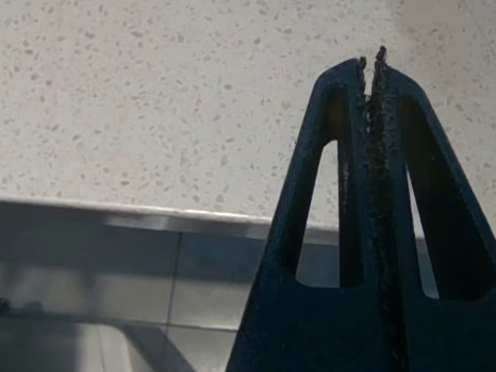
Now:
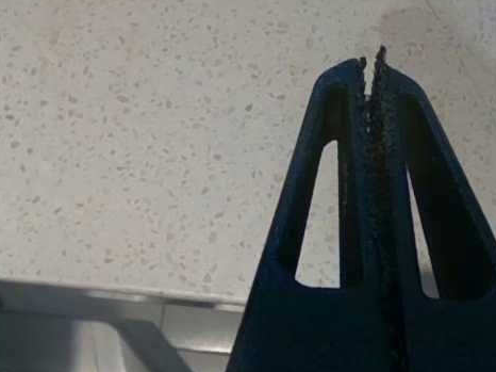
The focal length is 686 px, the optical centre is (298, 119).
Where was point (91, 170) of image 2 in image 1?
[107, 99]
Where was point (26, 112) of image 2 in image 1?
[44, 47]
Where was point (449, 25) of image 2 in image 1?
out of view
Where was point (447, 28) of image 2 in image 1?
out of view
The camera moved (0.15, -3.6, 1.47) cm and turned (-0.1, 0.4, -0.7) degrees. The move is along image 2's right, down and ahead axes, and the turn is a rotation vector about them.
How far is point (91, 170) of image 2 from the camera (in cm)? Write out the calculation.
Match in image 1: (107, 99)
Lens distortion: small
Without the rotation = (107, 99) rotated by (0.1, -0.4, 0.7) degrees = (102, 95)
Parallax in y = 95 - 170 = -75 px
Pixels from centre = 95 - 119 = -24 px
Depth = (focal length * move down - pixels from centre * move ahead) / parallax = (686 * (-3.6) - (-24) * 1.47) / (-75) = (-2469.6 - (-35.28)) / (-75) = -2434.32 / (-75) = 32.5 cm
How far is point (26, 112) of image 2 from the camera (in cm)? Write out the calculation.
Match in image 1: (44, 47)
Lens distortion: small
Without the rotation = (44, 47) rotated by (0.1, -0.4, 0.7) degrees = (39, 42)
Parallax in y = 42 - 112 = -70 px
Pixels from centre = 42 - 119 = -77 px
Depth = (focal length * move down - pixels from centre * move ahead) / parallax = (686 * (-3.6) - (-77) * 1.47) / (-70) = (-2469.6 - (-113.19)) / (-70) = -2356.41 / (-70) = 33.7 cm
